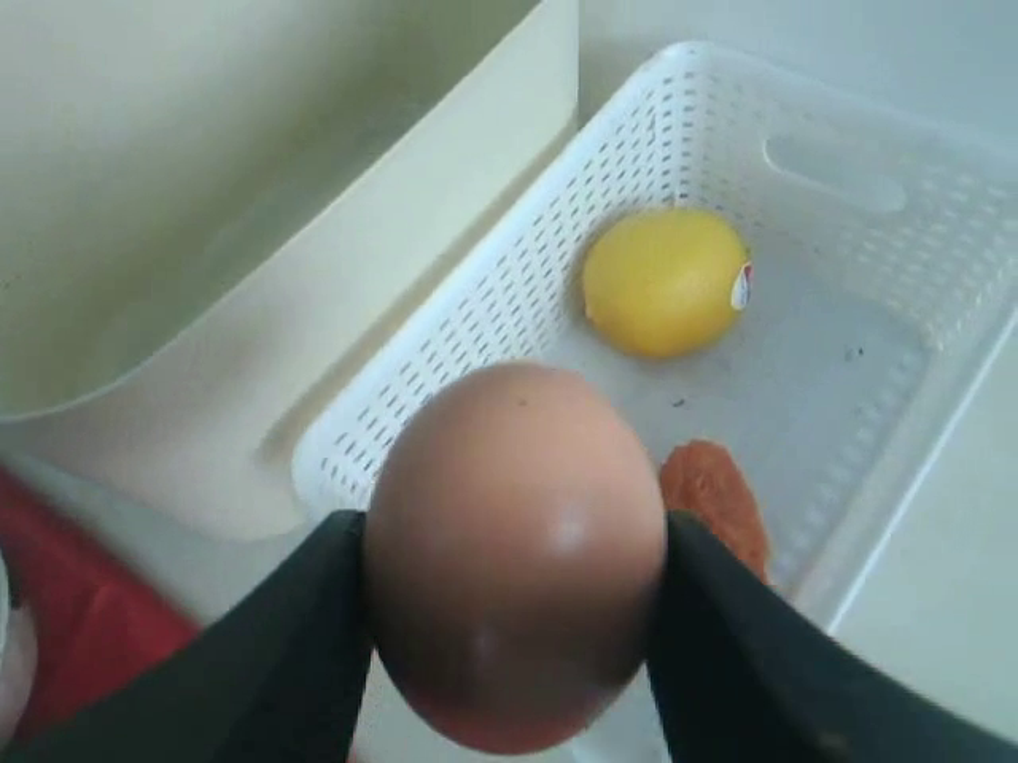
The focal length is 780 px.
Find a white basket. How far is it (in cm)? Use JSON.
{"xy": [878, 226], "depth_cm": 29.0}
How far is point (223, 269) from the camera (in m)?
0.386
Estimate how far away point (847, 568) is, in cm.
19.6
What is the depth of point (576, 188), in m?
0.285
